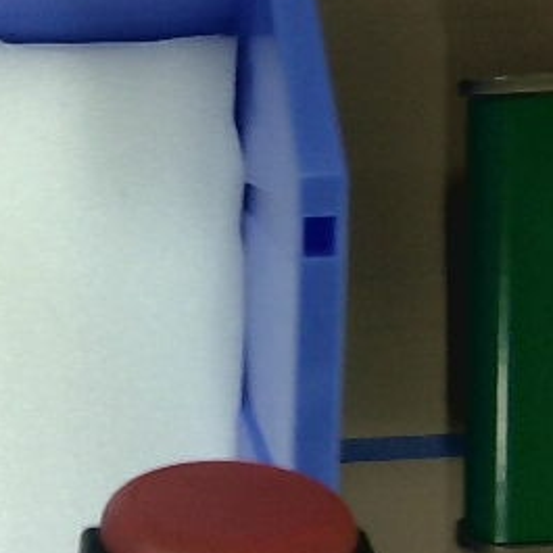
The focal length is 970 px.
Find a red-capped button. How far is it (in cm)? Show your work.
Location: (224, 535)
Endpoints: (101, 536), (355, 536)
Size in pixels = 355 - 101 = 254 px
True size: about 3.7 cm
Distance = focal length * true size / size in pixels = 970 * 3.7 / 254 = 14.1 cm
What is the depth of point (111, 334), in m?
0.35
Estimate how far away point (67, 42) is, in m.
0.34
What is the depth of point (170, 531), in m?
0.14
